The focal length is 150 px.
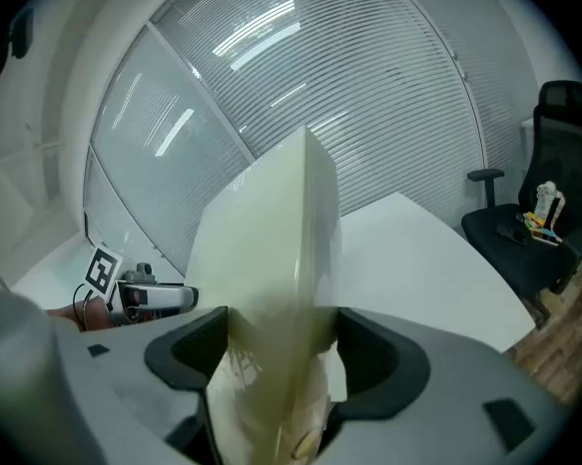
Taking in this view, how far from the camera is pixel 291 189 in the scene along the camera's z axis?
0.325ft

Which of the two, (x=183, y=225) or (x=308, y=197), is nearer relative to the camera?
(x=308, y=197)

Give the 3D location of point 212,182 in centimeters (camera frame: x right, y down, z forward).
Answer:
(-37.8, -24.4, 65.0)

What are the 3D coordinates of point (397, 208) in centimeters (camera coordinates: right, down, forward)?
(36.1, -8.1, 45.0)

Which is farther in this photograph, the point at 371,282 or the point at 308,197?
the point at 371,282

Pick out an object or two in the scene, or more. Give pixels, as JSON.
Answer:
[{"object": "folder", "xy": [283, 271]}]

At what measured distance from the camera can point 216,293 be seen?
119mm

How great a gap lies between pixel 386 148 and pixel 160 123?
105.8cm

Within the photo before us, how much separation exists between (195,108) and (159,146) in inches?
11.69

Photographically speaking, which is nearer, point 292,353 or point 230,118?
point 292,353

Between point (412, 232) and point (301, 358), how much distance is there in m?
0.42

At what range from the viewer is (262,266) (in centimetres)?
9.6

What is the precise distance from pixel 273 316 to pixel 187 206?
34.69 inches

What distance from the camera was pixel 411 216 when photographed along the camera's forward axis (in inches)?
15.17

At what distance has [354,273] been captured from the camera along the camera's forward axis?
13.52 inches

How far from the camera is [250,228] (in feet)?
0.37

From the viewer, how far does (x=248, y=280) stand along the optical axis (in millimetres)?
100

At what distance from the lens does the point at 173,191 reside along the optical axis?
0.69m
